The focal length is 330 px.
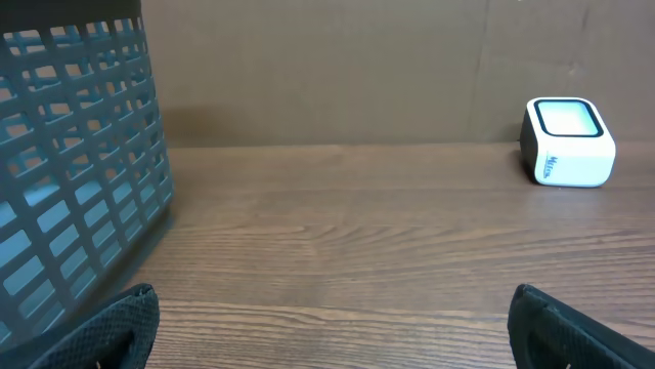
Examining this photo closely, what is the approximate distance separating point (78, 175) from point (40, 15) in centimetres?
11.5

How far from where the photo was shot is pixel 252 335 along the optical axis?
0.281m

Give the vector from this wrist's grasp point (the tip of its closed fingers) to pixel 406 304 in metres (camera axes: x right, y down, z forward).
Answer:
(0.071, 0.074, 0.203)

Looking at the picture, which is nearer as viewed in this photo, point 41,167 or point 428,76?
point 41,167

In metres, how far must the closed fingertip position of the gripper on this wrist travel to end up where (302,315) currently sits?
0.219

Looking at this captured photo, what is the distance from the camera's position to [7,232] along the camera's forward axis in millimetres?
215

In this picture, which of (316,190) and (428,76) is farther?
(428,76)

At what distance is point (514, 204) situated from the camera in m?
0.418

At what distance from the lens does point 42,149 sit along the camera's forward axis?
23.4cm

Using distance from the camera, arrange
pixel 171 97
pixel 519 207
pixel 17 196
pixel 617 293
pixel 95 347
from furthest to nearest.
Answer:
pixel 171 97 → pixel 519 207 → pixel 617 293 → pixel 17 196 → pixel 95 347

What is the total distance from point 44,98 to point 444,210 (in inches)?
15.91

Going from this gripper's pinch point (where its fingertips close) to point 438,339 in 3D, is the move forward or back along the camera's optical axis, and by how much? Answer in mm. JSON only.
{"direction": "forward", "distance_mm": 171}

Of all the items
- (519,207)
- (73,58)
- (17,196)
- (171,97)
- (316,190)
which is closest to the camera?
(17,196)

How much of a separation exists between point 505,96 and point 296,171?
14.66 inches

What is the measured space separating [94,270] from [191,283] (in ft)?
0.284

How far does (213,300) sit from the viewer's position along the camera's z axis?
1.044 feet

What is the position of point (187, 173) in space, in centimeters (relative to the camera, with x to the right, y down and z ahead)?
(-24.0, -2.0, 56.3)

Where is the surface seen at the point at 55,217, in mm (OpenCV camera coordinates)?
(-217, 26, 261)

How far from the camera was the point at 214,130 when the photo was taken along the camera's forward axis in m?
0.658

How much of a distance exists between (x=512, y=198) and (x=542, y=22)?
0.928ft

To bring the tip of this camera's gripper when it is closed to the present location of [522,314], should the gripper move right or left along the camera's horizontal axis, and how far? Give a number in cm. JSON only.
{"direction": "right", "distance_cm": 4.7}

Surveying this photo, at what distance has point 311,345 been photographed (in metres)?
0.270

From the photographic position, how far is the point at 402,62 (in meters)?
0.550

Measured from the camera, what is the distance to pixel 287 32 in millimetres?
551

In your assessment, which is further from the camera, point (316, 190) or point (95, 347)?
point (316, 190)

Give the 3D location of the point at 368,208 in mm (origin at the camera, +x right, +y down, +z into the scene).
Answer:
(52, 30, 435)

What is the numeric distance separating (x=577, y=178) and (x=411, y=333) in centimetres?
33.7
